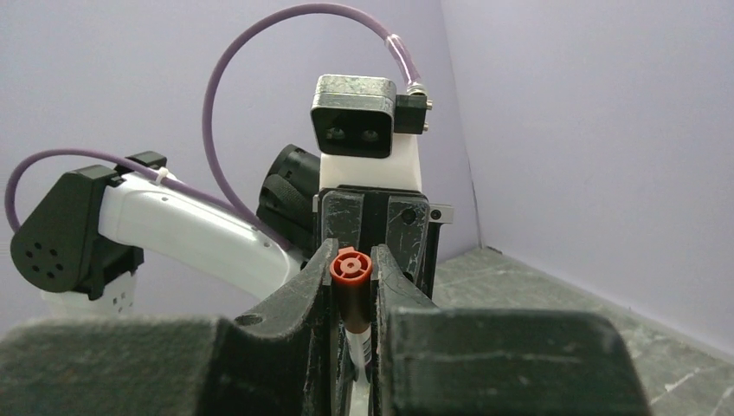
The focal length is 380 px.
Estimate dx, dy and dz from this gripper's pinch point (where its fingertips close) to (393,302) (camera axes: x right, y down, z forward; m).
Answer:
(0.010, 0.003, -0.062)

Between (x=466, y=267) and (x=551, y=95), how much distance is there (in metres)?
0.417

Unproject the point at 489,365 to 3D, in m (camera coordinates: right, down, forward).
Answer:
(0.010, 0.014, 0.032)

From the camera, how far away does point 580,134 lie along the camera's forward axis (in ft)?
1.979

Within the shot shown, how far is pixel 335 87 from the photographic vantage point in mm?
187

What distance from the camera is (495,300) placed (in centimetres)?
72.6

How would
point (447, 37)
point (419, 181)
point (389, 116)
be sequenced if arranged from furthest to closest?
1. point (447, 37)
2. point (419, 181)
3. point (389, 116)

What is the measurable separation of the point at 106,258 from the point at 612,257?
70.3 cm

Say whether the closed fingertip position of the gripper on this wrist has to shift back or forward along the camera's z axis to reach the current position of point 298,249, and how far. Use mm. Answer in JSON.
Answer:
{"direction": "forward", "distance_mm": 145}

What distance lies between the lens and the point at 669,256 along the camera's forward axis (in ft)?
1.754

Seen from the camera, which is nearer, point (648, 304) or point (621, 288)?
point (648, 304)

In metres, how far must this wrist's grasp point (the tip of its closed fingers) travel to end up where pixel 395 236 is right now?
0.051

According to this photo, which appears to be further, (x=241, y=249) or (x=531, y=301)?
(x=531, y=301)

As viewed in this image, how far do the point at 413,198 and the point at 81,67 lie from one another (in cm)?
66.7

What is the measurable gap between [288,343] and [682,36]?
58.3cm

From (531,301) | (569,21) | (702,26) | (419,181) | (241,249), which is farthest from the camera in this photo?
(531,301)

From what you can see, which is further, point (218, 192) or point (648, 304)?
point (218, 192)

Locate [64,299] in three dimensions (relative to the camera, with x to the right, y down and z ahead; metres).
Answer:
(-0.263, 0.079, 0.316)

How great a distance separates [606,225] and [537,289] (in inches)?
7.17

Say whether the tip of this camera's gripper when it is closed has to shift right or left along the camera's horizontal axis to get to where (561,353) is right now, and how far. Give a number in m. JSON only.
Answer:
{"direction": "right", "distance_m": 0.022}

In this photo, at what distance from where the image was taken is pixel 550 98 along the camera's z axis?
0.634 meters

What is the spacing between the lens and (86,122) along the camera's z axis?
613 millimetres

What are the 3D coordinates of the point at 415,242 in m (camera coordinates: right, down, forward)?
(0.022, 0.019, 0.199)

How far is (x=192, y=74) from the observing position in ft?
2.168

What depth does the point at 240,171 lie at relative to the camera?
2.372 ft

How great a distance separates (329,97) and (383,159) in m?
0.047

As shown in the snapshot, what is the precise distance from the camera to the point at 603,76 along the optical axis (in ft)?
1.760
